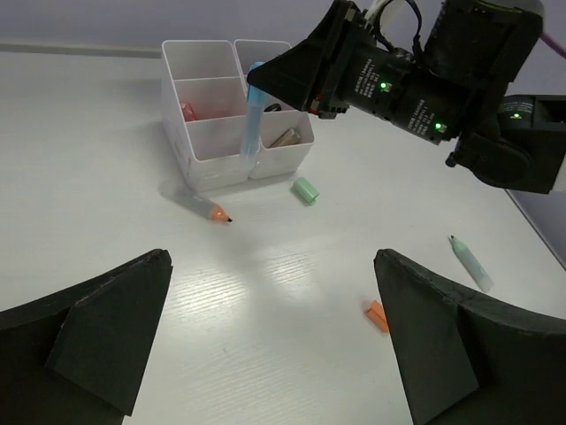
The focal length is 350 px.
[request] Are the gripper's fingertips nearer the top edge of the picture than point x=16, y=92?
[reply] No.
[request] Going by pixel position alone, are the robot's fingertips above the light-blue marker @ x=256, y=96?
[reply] No.
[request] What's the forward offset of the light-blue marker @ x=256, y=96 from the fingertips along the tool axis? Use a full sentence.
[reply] In the pointing direction, the distance still to close between the jaws and the light-blue marker @ x=256, y=96 is 25.1 centimeters.
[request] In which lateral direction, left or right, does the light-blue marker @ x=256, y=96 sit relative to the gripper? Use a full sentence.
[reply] Relative to the end effector, the light-blue marker @ x=256, y=96 falls on the left.
